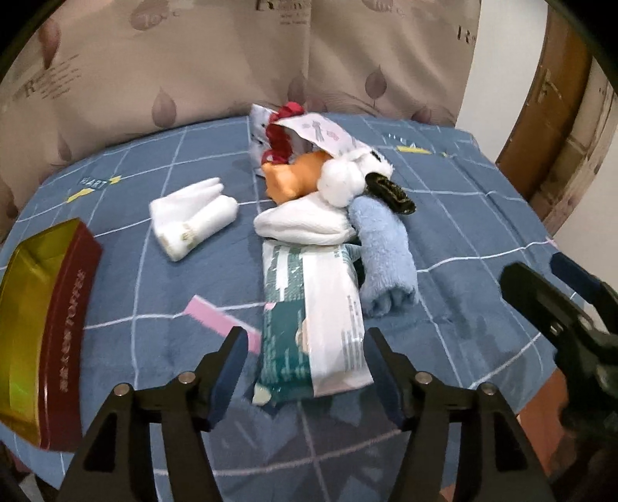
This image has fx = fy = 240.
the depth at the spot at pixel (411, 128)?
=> About 0.454 m.
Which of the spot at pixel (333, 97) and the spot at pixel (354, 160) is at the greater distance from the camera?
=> The spot at pixel (333, 97).
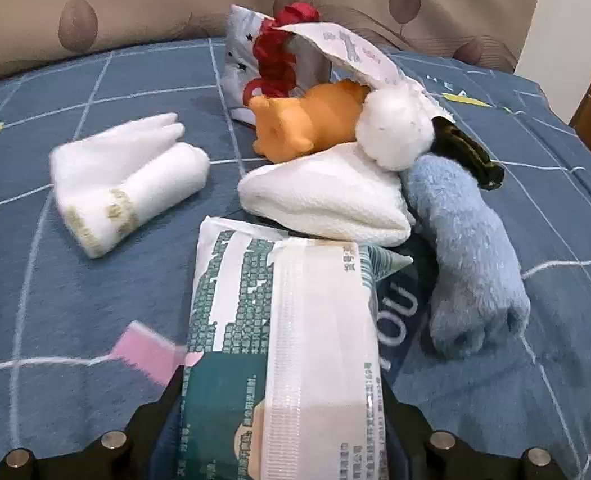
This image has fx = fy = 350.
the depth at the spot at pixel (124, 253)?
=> About 0.159 m.
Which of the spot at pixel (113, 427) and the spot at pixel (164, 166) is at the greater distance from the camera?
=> The spot at pixel (164, 166).
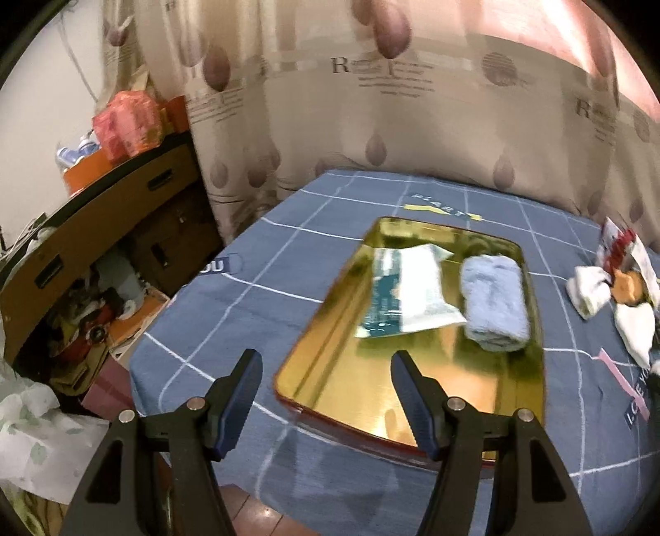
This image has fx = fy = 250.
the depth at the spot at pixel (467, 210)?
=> About 0.384 m.
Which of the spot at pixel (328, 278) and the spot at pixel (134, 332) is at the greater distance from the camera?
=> The spot at pixel (134, 332).
